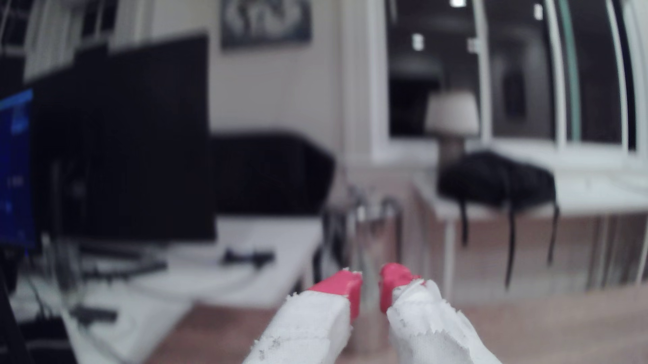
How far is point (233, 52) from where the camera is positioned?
149.3cm

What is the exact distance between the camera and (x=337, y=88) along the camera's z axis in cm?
147.8

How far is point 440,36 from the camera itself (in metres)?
1.414

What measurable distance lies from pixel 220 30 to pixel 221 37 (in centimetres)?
3.3

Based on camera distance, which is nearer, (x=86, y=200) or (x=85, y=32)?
(x=86, y=200)

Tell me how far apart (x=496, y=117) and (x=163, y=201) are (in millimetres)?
1271

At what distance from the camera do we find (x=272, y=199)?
3.358 ft

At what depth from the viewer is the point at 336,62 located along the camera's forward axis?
57.52 inches

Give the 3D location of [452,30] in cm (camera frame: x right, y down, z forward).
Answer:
(42.0, -59.9, 140.5)

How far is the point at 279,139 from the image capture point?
40.36 inches

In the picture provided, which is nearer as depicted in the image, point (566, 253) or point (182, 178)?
point (182, 178)

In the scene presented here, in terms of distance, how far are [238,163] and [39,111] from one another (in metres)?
0.568

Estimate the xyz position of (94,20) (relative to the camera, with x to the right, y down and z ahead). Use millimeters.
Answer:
(-1141, -796, 1433)

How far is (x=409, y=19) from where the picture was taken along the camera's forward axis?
141.2 centimetres

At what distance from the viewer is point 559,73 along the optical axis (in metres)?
1.363

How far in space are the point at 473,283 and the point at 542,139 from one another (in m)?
0.618

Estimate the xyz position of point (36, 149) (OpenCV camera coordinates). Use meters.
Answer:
(-0.529, -0.072, 0.527)

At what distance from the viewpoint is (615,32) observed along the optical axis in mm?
1274

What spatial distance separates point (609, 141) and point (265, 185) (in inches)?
53.63

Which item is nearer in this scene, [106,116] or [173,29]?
[106,116]

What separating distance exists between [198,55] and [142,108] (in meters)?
0.110
